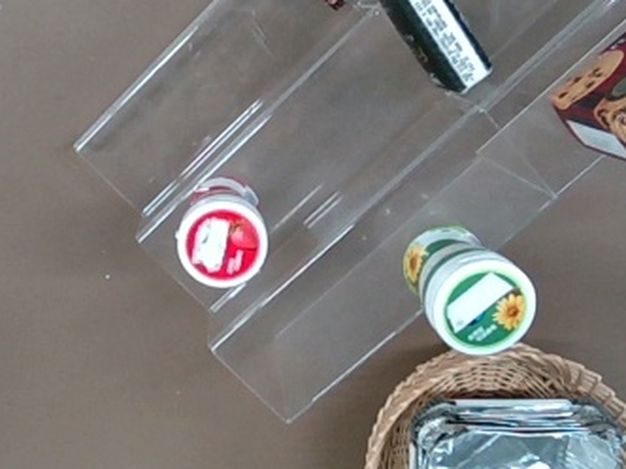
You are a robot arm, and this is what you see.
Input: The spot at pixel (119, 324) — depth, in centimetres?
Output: About 61.7 cm.
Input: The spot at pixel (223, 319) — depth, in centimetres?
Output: About 56.0 cm.
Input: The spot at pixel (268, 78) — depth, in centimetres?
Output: About 57.6 cm.
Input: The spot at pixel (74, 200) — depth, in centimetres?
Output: About 58.6 cm.
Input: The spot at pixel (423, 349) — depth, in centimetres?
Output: About 66.3 cm.
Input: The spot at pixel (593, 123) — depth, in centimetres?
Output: About 41.9 cm.
